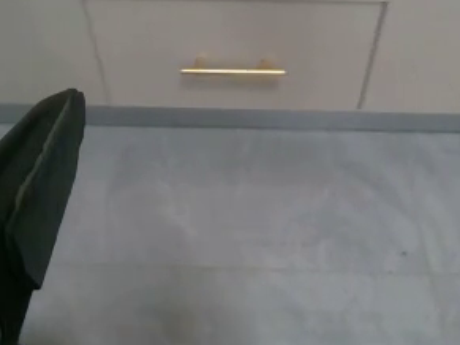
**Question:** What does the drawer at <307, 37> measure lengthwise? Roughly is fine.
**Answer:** Around 0.40 m.

